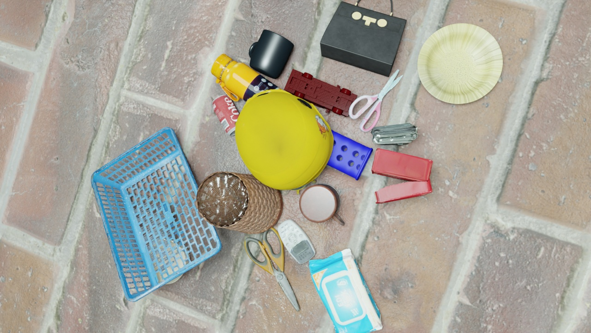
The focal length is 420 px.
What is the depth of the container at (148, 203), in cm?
104.7
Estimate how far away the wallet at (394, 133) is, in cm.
97.0
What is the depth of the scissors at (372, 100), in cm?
100.9
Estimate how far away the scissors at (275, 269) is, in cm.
107.5
